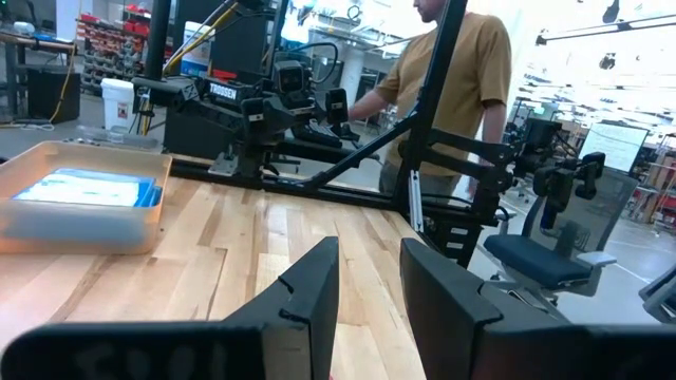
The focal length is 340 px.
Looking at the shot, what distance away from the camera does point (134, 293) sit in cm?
36.1

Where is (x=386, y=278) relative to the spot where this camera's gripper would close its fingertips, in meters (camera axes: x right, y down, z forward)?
(0.055, 0.104, 0.385)

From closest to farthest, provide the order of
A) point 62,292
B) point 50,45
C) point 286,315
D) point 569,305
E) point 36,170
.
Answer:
point 286,315, point 62,292, point 36,170, point 569,305, point 50,45

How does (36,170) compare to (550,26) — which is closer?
(36,170)

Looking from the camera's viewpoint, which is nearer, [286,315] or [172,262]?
[286,315]

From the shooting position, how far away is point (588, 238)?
1.91m

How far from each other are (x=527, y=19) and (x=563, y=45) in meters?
0.62

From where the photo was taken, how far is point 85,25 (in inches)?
146.79

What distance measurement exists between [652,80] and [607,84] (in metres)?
0.38

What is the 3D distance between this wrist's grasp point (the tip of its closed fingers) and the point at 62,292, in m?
0.38

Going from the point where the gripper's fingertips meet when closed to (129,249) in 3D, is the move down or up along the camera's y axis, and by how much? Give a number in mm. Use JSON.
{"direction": "down", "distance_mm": 50}

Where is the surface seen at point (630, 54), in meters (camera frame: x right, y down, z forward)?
(3.222, -1.550, 3.771)

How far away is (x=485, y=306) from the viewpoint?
6.4cm

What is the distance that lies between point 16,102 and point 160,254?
3961 mm

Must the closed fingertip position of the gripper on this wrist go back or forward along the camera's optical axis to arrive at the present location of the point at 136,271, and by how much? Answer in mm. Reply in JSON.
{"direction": "forward", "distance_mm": 284}

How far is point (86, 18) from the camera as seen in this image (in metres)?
3.72

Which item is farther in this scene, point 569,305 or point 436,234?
point 569,305

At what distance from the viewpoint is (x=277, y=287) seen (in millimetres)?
71

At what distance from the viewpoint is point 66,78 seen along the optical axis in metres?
3.31

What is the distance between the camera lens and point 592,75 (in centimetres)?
402.2

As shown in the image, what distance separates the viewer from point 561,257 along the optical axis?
1.95 m

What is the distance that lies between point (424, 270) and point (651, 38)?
5153 millimetres

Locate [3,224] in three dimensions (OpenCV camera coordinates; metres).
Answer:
(-0.361, 0.033, 0.363)

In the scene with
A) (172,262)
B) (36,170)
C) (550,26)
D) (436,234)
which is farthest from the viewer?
(550,26)

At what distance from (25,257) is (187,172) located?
0.35 meters

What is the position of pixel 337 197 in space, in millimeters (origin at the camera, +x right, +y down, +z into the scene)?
(-8, 10, 783)
